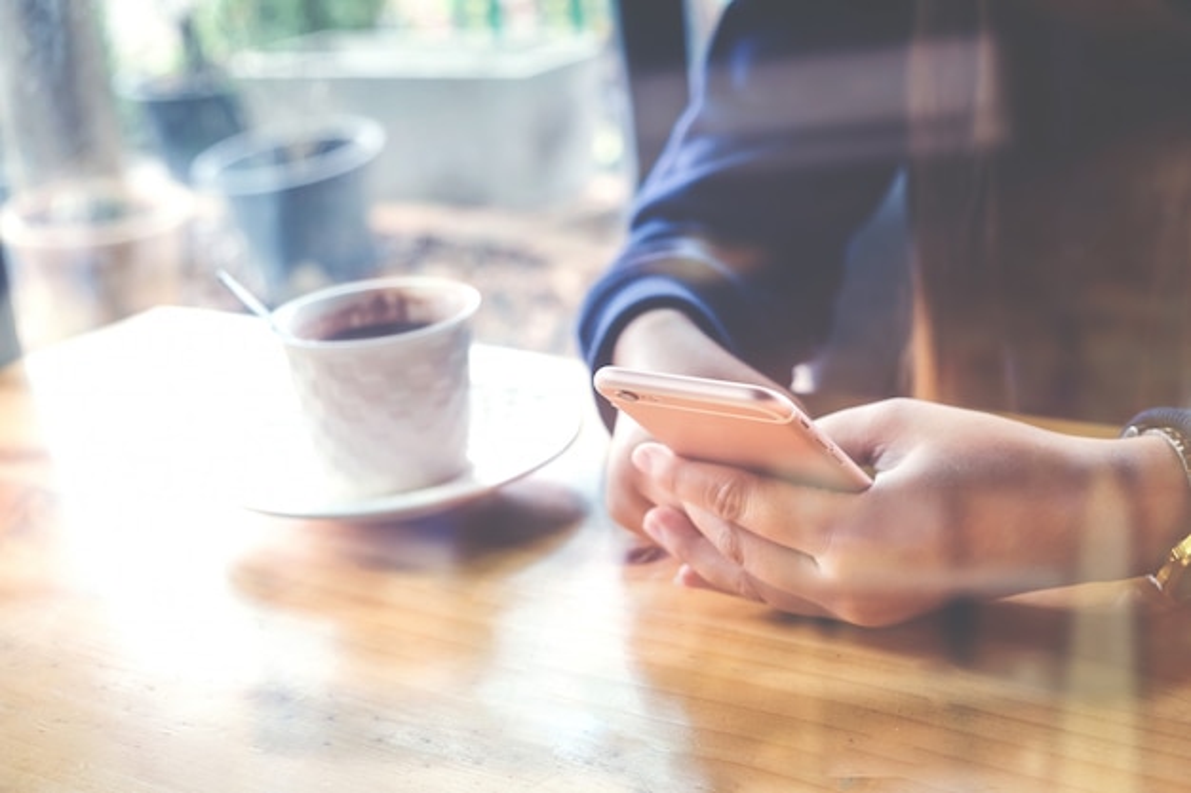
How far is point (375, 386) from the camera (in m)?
0.562
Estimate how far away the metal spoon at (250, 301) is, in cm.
61.9
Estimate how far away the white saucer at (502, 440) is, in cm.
61.1
